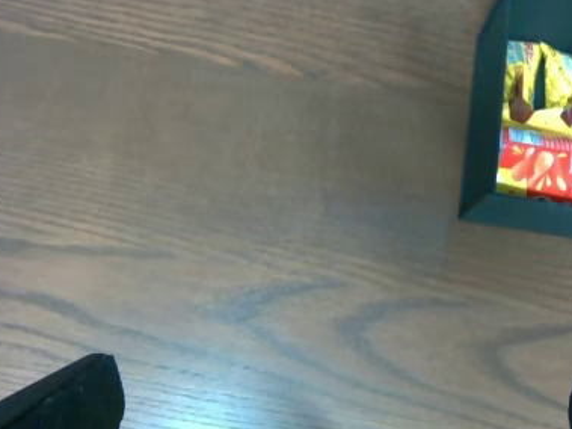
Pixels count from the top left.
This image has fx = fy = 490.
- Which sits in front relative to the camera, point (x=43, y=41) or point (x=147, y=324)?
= point (x=147, y=324)
